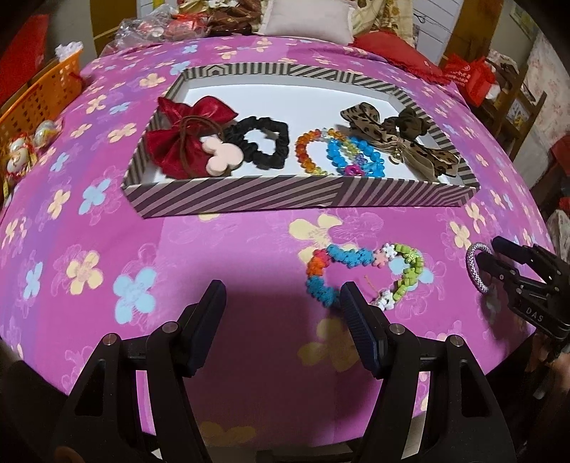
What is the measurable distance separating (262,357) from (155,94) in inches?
14.22

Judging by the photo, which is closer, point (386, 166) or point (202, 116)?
point (202, 116)

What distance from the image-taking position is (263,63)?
0.765 feet

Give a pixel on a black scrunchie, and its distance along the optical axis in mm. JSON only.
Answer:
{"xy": [264, 142], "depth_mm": 194}

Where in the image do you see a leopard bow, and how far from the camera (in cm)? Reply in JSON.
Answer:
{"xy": [399, 142], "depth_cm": 20.1}

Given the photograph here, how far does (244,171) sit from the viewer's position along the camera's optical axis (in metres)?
0.173

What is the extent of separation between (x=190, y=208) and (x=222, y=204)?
24mm

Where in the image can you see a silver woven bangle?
(473, 268)

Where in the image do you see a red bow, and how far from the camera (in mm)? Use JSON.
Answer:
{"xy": [175, 142], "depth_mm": 156}

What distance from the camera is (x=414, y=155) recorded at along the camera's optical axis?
0.634 ft

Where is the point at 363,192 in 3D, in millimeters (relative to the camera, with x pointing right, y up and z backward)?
(60, 30, -151)

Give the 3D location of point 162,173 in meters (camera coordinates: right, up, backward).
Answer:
(-0.102, 0.051, -0.163)

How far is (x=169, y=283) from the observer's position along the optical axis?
0.125 m

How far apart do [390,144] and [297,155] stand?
10.8 cm

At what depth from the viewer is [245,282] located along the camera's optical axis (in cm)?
13.2

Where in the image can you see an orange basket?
[46,93]

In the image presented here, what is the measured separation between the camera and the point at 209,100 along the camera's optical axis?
187mm

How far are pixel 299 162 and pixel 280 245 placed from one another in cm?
8.2

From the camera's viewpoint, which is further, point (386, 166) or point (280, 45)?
point (280, 45)

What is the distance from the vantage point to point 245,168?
17.5 cm

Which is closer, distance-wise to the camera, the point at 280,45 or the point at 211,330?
the point at 211,330

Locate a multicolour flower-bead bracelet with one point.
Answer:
[356,271]

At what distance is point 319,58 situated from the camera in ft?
1.267
